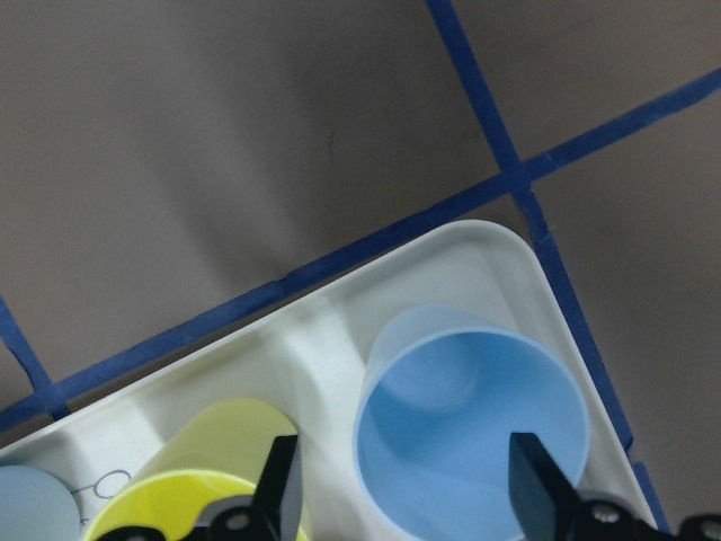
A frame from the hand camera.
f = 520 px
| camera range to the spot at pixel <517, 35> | 23.1 centimetres |
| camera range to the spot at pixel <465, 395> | 24.8 centimetres |
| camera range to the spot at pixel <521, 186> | 24.1 centimetres |
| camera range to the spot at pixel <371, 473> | 17.8 centimetres |
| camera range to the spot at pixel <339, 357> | 24.6 centimetres |
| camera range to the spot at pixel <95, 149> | 22.7 centimetres |
